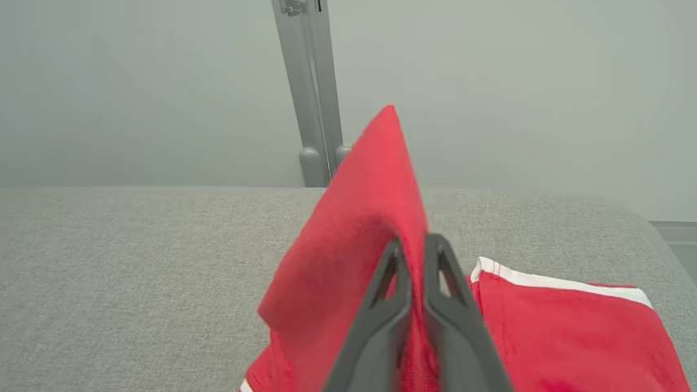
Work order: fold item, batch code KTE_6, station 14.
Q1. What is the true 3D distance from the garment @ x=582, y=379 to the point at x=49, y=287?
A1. 16.8 in

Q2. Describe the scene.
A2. A dark two-fingered gripper is pinching a piece of red fabric and lifting part of it up. The rest lies on a grey, textured surface. Behind it is a plain pale background with a metal upright.

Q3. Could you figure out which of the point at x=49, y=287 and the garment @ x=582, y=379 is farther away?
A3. The point at x=49, y=287

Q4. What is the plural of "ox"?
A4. Oxen

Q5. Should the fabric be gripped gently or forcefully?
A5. Gently

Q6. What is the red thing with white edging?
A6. A piece of cloth, likely clothing

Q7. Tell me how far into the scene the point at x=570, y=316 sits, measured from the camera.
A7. 10.6 in

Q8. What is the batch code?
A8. KTE_6

